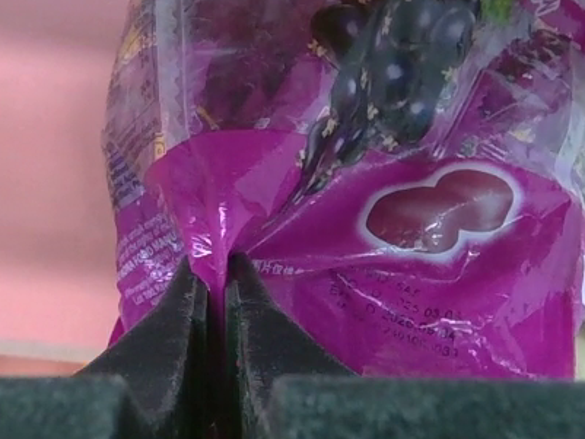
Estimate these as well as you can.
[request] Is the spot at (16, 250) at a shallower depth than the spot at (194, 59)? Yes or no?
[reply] no
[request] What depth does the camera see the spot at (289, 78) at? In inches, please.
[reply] approx. 5.6 in
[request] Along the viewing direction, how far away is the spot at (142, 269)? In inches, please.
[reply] approx. 5.4 in
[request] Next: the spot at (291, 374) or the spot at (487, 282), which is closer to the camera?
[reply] the spot at (291, 374)
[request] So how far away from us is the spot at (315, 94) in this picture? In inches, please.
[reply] approx. 5.6 in
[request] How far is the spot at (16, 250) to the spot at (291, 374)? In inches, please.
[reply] approx. 4.6 in
